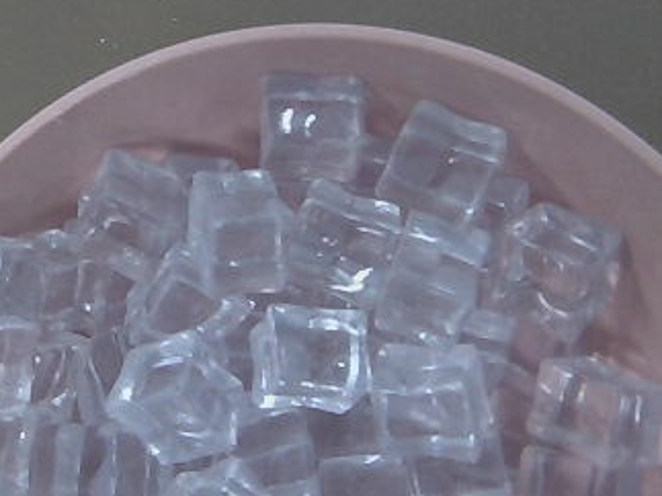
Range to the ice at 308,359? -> The ice at 308,359 sits about 22.7 cm away.
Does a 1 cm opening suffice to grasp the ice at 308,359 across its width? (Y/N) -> N
